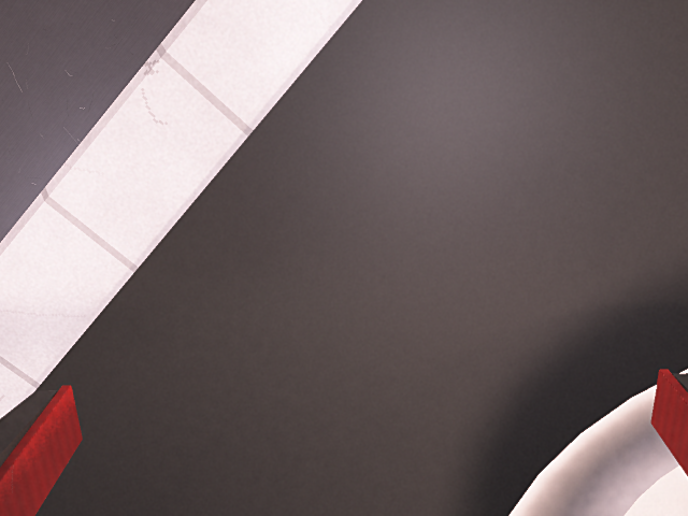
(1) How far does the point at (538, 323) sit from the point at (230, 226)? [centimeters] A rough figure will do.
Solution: Approx. 7 cm.
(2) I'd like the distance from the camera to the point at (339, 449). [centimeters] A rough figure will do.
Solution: Approx. 16 cm.
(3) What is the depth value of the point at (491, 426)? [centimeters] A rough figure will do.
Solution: Approx. 16 cm.
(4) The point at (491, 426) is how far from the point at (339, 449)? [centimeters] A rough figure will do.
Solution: Approx. 4 cm.
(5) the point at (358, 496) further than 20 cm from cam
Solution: No.
